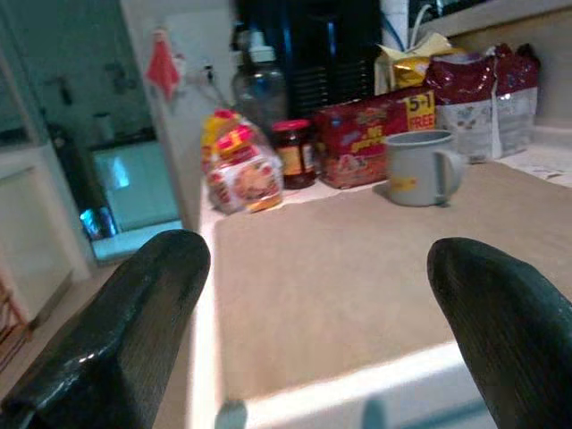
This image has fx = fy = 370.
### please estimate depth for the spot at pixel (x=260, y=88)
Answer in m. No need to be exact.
0.61 m

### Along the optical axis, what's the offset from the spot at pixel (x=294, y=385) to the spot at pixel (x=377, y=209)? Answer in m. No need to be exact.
0.24 m

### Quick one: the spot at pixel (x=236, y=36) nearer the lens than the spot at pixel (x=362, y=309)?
No

